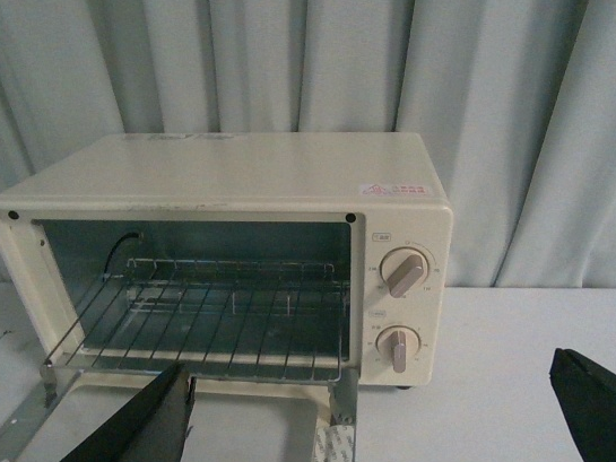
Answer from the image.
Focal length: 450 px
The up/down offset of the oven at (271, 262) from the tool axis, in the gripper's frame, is 19.9 cm down.
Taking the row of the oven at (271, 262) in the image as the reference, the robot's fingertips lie below it.
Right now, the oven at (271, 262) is 44.6 cm from the gripper tips.
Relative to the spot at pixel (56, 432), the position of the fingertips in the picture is higher.
